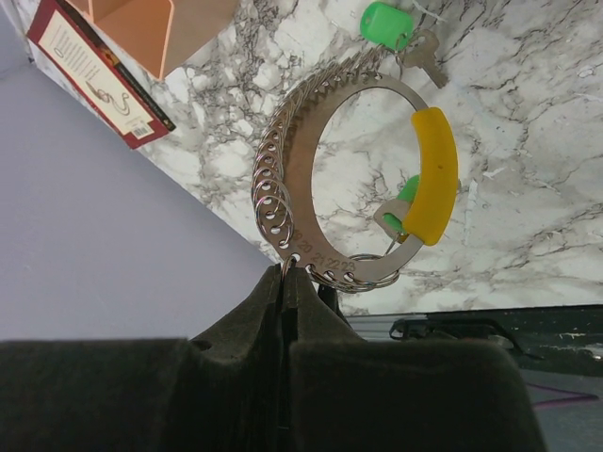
Q: How much is the distance from pixel (x=346, y=134) to pixel (x=294, y=232)?
Options: 21.9 cm | 64.5 cm | 37.6 cm | 110.7 cm
A: 21.9 cm
Q: Say the depth of pixel (x=204, y=82).
Options: 4.5 cm | 40.4 cm | 19.4 cm | 9.4 cm
A: 40.4 cm
Q: Tell me how far into the scene pixel (x=296, y=279) sits, measured from the camera.
Options: 12.6 cm | 19.7 cm
A: 12.6 cm
